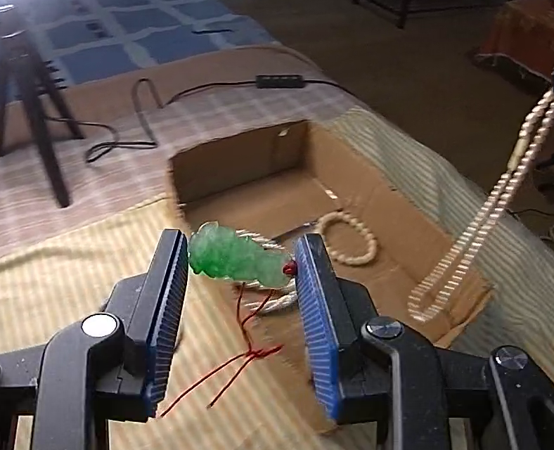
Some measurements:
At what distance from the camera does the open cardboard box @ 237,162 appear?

Around 0.421 m

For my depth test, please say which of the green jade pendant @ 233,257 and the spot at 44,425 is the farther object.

The green jade pendant @ 233,257

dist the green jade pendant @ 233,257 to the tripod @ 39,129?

Around 0.340 m

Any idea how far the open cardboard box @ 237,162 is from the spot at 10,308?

Around 0.253 m

